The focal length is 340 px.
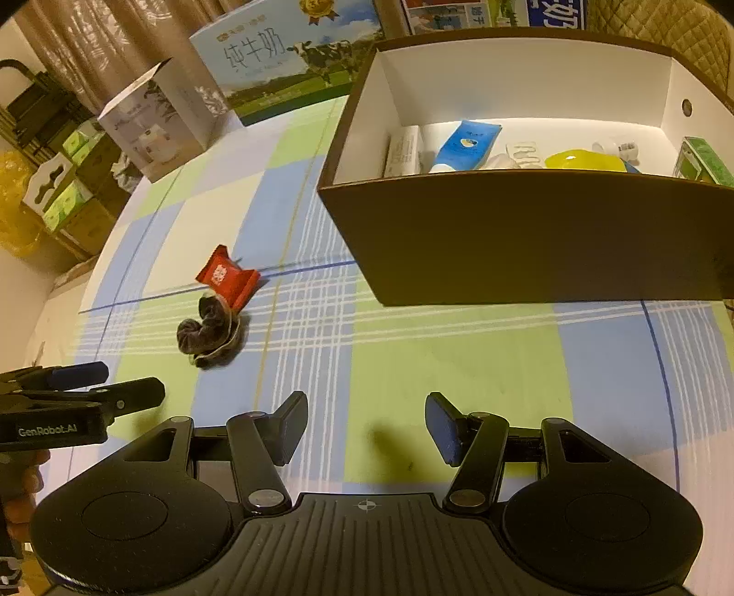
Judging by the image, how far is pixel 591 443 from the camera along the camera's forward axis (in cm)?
6.9

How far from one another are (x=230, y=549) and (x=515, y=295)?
0.218m

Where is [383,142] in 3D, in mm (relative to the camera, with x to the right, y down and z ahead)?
(15, -153, 272)

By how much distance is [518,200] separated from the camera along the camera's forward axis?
0.141m

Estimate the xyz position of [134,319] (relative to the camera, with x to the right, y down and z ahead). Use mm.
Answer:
(-285, 2, 353)

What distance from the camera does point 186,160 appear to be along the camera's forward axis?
0.506 meters

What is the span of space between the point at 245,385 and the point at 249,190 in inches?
10.08

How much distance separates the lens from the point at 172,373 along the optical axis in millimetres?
293

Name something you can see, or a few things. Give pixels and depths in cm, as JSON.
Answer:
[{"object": "brown box", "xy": [527, 239], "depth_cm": 16.4}, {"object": "blue tube", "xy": [466, 144], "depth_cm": 30.2}, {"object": "wrapper", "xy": [227, 276], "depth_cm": 29.9}]

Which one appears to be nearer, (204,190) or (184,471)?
(184,471)

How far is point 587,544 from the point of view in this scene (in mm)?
39

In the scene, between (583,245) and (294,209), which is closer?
(583,245)

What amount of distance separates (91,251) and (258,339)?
128.6 centimetres

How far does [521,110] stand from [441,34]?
12.6cm

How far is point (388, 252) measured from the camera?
0.197 m

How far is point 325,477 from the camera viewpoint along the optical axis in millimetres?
208

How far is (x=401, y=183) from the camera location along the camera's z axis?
147mm

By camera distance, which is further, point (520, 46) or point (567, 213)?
point (520, 46)
